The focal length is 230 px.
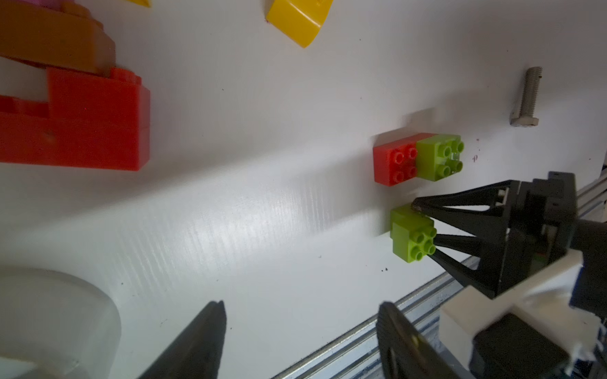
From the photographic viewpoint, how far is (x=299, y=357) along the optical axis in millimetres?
232

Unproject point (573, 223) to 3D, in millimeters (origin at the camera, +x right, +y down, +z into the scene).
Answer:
(182, 22, 157)

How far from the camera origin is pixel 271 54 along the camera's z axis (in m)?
0.152

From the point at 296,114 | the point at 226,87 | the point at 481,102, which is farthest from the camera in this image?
the point at 481,102

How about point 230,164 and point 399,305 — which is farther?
point 399,305

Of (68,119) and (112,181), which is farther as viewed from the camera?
(112,181)

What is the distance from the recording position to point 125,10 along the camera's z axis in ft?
0.386

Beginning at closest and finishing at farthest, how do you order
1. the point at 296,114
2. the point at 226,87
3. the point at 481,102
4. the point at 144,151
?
the point at 144,151
the point at 226,87
the point at 296,114
the point at 481,102

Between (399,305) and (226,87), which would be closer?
(226,87)

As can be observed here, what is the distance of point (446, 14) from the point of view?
203 mm

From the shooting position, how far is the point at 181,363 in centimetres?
6.5

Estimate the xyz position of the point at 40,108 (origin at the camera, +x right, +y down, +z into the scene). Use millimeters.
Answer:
(-112, -32, 96)

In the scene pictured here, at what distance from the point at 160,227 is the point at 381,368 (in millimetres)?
296

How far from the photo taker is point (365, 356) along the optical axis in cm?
27.3

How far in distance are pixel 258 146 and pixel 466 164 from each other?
9.67 inches

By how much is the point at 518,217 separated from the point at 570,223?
26 millimetres

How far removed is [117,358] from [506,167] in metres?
0.443

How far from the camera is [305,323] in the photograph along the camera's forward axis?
8.84 inches

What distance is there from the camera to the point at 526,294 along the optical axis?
0.426ft

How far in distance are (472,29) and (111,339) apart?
1.217ft

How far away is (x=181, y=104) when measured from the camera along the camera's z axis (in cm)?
13.8

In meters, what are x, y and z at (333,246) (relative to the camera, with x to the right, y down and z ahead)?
(0.028, 0.049, 0.215)

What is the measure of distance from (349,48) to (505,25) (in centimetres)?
19.7
